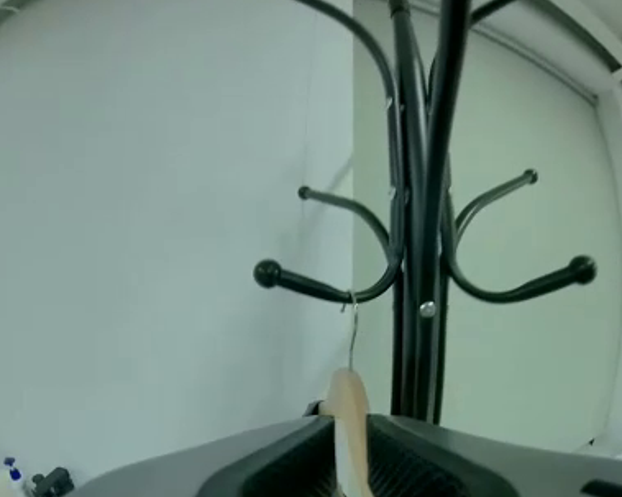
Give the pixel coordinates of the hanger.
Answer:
(350,420)

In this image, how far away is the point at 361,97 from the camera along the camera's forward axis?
72.0 centimetres

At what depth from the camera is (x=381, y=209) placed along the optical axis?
0.660 metres

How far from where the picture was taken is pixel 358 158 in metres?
0.687

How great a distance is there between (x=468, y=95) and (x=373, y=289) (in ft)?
3.112

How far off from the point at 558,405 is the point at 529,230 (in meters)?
0.627

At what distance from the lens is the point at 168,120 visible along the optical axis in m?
0.476

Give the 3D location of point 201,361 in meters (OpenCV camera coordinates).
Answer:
(-0.211, 0.201, 0.418)

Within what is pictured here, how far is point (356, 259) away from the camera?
63.0cm

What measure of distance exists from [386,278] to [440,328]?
0.204 ft

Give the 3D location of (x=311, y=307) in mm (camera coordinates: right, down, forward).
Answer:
(-1, 110, 457)

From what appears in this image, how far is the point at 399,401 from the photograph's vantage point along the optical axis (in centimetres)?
18.3

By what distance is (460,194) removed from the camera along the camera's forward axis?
672 millimetres

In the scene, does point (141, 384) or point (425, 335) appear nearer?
point (425, 335)

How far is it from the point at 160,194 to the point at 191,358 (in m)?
0.310

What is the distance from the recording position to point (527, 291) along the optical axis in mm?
138

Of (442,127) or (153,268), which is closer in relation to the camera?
(442,127)

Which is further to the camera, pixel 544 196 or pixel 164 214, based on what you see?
pixel 544 196
